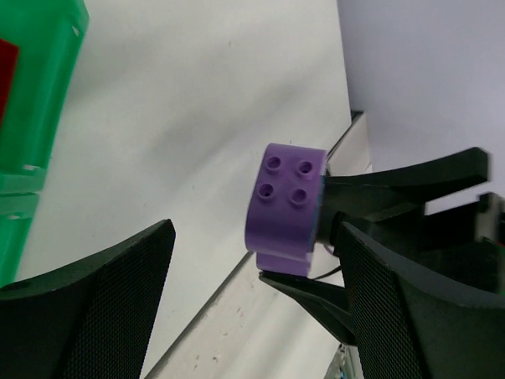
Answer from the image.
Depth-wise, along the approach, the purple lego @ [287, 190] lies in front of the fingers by 19 millimetres.
